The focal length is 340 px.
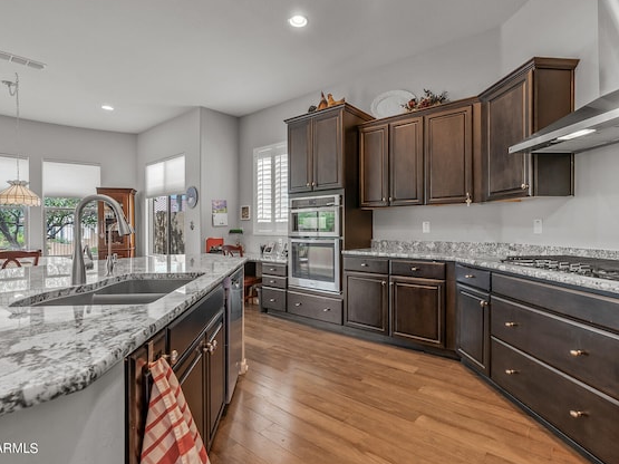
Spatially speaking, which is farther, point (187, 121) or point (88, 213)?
point (88, 213)

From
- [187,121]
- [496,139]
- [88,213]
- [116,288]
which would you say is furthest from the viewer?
[88,213]

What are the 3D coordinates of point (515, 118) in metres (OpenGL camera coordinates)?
(1.57, 0.86, -2.56)

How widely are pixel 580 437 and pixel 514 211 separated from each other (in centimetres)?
189

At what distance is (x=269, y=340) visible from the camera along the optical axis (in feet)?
11.5

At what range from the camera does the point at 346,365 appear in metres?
2.87

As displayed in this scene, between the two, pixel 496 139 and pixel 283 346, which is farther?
pixel 283 346

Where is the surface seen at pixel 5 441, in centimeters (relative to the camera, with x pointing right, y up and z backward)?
(-51, -35, -58)

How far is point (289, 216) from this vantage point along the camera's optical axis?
4.23 m

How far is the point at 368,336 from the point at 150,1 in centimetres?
370

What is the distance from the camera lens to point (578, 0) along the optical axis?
8.21ft

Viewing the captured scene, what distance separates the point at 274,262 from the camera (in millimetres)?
4410

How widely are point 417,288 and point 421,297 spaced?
0.28 ft

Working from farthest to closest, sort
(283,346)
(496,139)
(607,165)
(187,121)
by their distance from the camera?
(187,121), (283,346), (496,139), (607,165)

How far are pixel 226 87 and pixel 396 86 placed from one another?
2304 mm

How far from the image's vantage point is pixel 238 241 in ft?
18.9

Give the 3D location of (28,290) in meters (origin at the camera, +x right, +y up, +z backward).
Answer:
(-1.13, -0.24, -1.39)

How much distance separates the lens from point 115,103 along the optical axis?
208 inches

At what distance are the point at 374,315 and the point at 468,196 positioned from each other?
1.45 metres

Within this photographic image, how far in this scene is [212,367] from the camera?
170cm

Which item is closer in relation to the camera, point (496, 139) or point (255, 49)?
point (496, 139)

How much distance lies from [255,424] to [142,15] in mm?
3517

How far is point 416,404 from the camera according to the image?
7.33 feet
